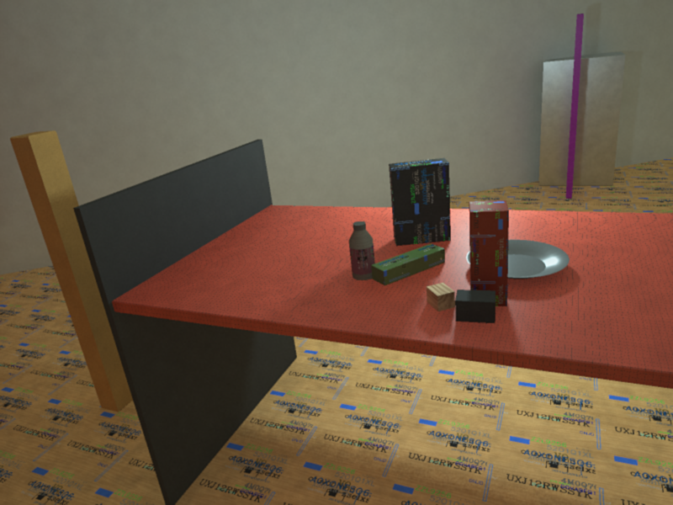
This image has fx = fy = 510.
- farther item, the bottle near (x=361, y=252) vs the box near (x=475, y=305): The bottle.
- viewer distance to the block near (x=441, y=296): 1.0 metres.
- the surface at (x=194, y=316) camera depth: 1.1 metres.
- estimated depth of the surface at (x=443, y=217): 1.3 metres.
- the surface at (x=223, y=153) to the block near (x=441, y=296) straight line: 0.9 metres.
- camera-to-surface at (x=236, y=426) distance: 1.8 metres.
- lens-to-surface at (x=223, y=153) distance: 1.6 metres.
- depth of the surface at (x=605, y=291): 1.0 metres.
